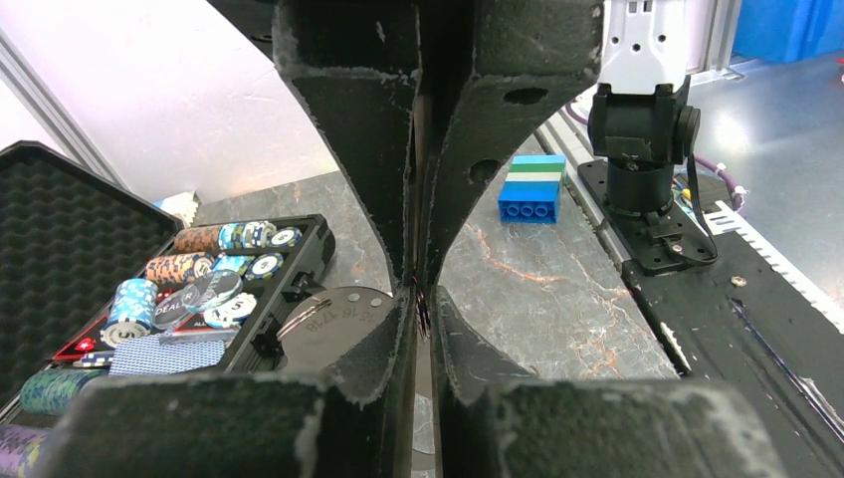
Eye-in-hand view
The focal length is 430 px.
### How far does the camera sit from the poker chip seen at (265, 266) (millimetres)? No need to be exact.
451 mm

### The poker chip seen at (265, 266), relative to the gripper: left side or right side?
left

